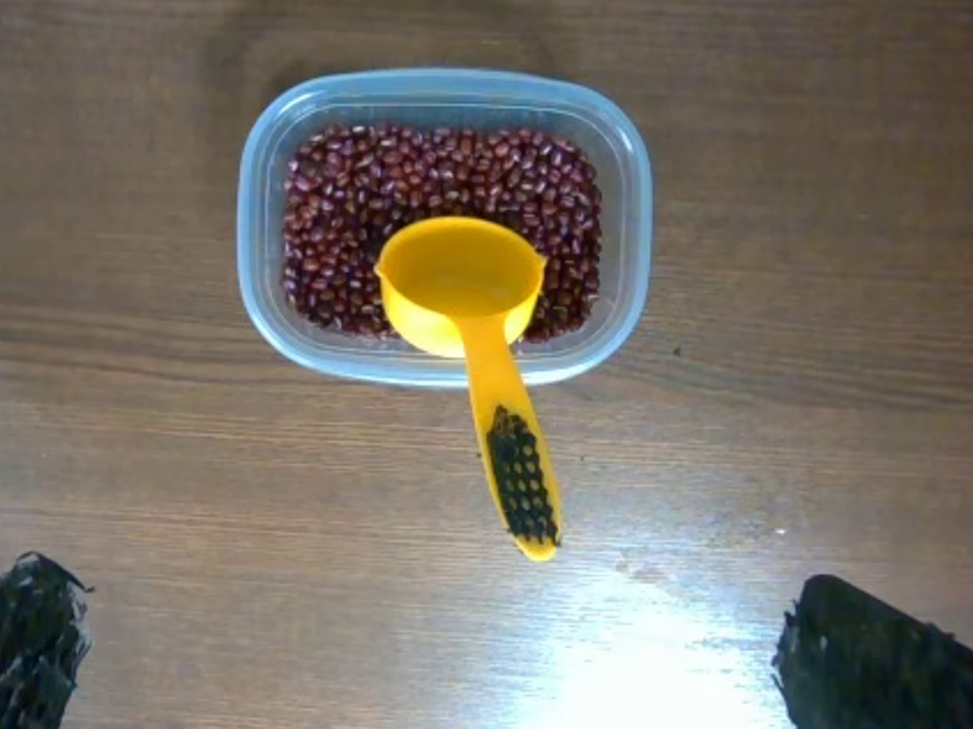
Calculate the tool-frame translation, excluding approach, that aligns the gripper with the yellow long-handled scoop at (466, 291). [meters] Move 0.010 meters right and 0.035 meters down.
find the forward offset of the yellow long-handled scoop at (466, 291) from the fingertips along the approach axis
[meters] The yellow long-handled scoop at (466, 291): 0.199 meters.
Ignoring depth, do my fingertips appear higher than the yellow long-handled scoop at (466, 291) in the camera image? No.
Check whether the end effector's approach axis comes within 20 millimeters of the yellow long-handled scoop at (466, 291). no
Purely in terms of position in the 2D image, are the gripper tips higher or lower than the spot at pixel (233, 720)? In the 2D image, the gripper tips appear higher than the spot at pixel (233, 720).
